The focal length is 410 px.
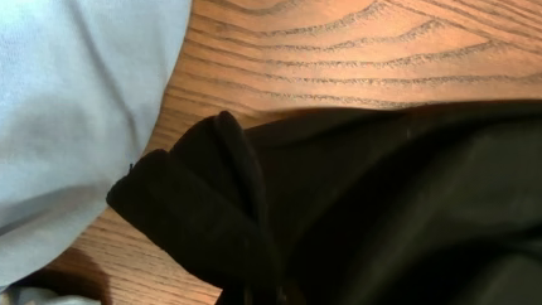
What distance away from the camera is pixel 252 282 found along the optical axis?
0.088m

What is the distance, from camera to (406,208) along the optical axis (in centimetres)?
21.0

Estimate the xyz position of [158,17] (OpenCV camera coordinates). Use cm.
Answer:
(-5.2, -6.3, 18.8)

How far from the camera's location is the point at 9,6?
0.181 m

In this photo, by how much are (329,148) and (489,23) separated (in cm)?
10.5

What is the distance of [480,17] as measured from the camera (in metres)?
0.209

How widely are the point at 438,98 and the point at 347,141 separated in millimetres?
55

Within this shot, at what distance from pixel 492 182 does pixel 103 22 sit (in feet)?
0.678

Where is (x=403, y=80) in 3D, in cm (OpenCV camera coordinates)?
(6.9, -3.8, 21.3)

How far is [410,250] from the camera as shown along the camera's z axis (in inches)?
8.53

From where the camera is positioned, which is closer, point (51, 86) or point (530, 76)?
point (51, 86)

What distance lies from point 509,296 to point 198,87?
203 mm

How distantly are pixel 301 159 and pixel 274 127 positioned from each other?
2.3 centimetres

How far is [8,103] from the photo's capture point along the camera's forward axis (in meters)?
0.190

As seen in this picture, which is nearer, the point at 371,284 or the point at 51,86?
the point at 51,86

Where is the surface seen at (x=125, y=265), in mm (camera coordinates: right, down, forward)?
(-79, 61, 222)

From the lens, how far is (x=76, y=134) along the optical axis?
192mm

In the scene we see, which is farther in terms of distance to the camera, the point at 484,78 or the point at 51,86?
the point at 484,78

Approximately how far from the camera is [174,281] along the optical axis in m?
0.226

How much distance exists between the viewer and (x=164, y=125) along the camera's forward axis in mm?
209
